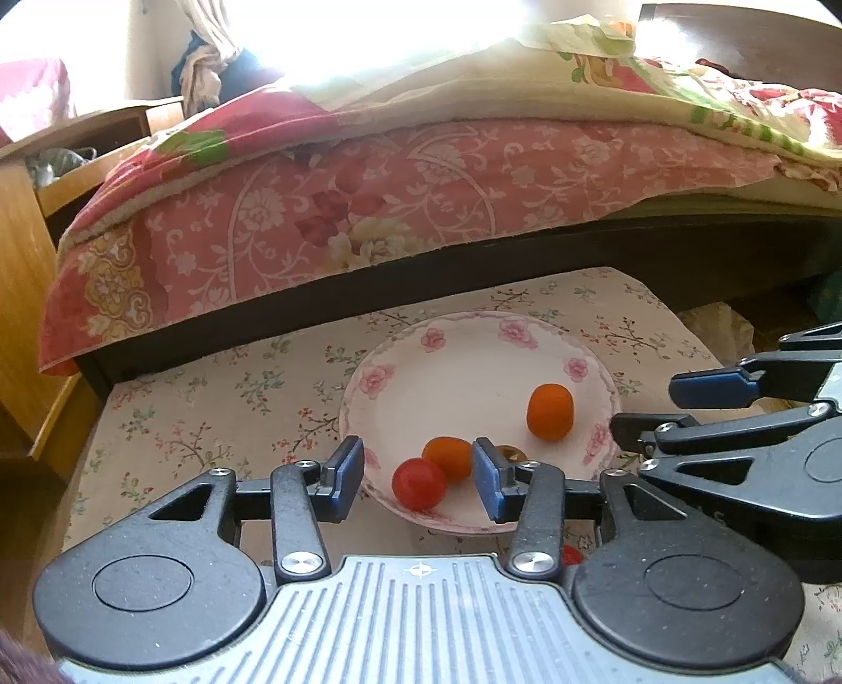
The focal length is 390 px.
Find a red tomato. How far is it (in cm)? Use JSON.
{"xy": [419, 483], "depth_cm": 19.7}
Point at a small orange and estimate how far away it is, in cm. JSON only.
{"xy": [551, 402], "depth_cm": 23.1}
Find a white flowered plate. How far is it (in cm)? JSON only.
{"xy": [463, 376], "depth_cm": 29.6}
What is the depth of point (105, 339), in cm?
29.6
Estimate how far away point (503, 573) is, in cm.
5.9
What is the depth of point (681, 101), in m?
0.315
